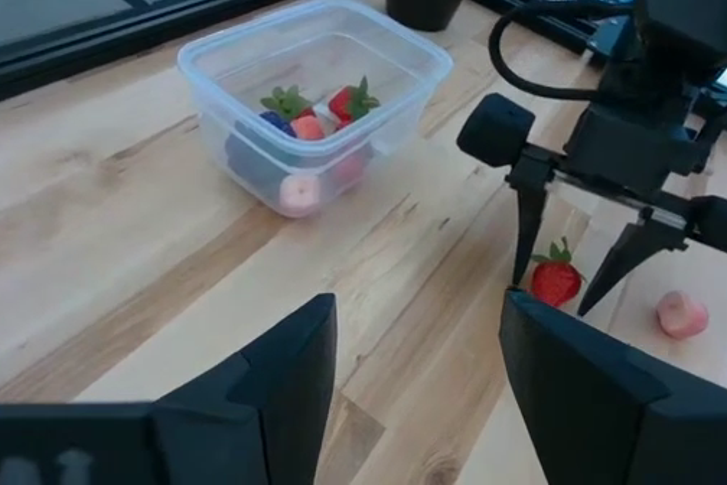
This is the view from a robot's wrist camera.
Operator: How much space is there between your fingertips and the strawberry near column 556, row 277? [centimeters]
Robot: 23.5
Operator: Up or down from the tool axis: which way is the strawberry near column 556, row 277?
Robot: down
